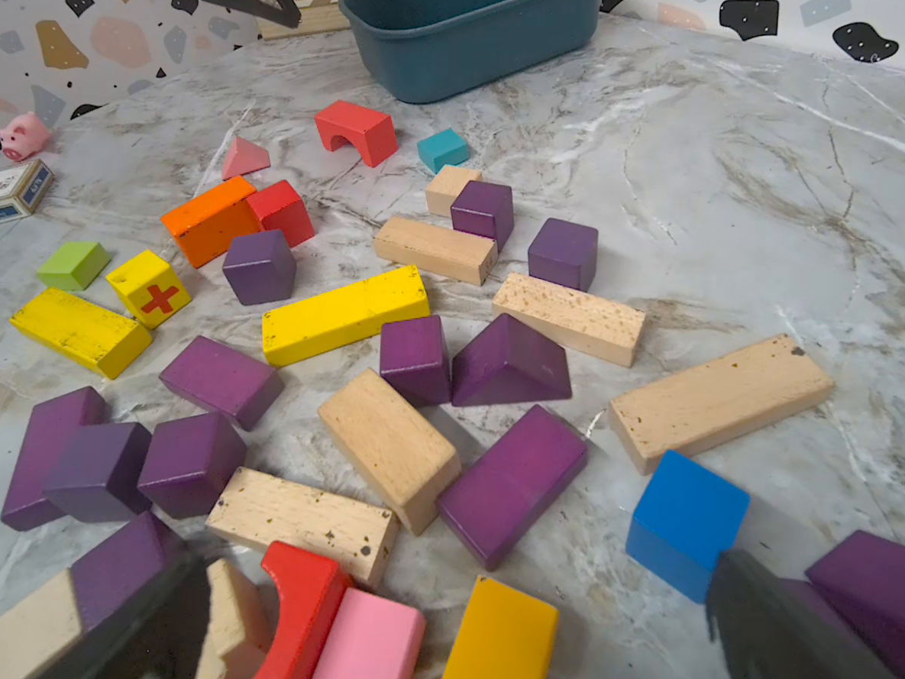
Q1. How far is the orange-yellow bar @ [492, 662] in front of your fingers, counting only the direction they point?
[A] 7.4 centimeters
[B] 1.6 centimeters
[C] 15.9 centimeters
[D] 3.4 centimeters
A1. D

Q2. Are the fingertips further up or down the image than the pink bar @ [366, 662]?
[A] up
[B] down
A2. A

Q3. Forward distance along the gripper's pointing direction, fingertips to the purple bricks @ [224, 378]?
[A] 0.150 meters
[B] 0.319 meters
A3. A

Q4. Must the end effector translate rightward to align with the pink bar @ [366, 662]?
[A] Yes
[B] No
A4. B

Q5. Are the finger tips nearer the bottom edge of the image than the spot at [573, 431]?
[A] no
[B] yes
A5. B

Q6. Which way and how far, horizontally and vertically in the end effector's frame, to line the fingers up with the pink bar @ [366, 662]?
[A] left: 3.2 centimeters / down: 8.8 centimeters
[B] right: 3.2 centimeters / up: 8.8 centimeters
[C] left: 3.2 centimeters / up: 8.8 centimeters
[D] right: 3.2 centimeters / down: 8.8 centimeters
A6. A

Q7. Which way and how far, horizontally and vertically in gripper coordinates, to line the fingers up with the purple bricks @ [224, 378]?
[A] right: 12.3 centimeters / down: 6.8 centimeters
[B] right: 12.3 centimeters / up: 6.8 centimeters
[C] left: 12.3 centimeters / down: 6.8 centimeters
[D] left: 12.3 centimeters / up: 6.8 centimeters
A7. C

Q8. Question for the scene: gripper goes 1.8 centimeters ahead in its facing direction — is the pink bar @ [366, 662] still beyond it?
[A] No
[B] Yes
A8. B

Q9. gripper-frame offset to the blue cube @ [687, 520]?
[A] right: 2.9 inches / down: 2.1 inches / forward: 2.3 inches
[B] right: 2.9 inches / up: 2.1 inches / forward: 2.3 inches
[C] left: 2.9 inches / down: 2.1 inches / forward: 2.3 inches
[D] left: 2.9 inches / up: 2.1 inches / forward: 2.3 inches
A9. A

